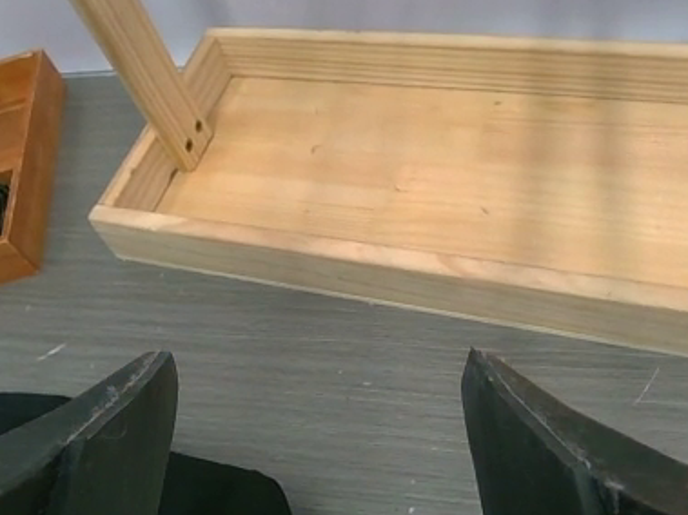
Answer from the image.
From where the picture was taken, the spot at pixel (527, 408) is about 0.11 m away.
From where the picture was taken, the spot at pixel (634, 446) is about 0.09 m away.
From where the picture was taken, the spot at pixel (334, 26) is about 0.69 m away.
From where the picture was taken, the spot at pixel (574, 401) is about 0.45 m away.
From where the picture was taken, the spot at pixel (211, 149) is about 0.65 m away.
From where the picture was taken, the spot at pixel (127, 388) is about 0.12 m away.
